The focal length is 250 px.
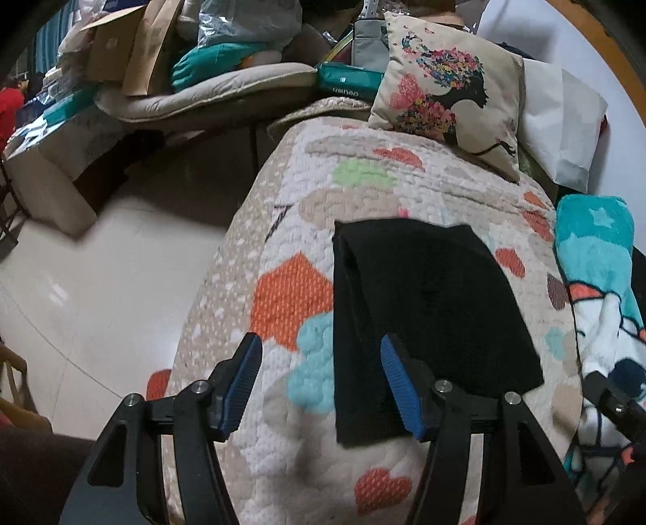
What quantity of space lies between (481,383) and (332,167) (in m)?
0.325

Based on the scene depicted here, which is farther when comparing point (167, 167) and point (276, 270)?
point (167, 167)

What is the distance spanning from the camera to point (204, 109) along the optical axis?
0.432 metres

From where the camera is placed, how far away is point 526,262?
295 millimetres

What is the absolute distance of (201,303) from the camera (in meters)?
0.246

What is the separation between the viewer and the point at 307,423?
6.09 inches

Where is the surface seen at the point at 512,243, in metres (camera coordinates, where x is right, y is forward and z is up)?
(0.307, 0.314, 0.045)

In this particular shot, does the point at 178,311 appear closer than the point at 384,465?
No

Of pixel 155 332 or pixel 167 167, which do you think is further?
pixel 167 167

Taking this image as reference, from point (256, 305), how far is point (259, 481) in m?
0.148

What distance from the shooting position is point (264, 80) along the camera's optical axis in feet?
1.305

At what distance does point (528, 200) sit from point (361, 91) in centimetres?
45.6

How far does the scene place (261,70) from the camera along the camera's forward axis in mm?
399

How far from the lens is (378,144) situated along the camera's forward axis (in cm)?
40.6

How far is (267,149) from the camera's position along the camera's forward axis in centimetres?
66.6

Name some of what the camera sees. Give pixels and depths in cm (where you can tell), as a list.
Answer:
- padded mat [194, 93]: 40.2 cm
- black pants [428, 307]
- printed cushion [448, 101]: 36.8 cm
- tiled floor [101, 283]
- white pillow [561, 129]
- quilted heart-pattern bedspread [355, 186]: 31.7 cm

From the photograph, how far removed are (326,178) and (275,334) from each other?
8.81 inches

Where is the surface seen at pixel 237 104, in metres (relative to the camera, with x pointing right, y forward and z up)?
(-0.186, 0.430, 0.364)
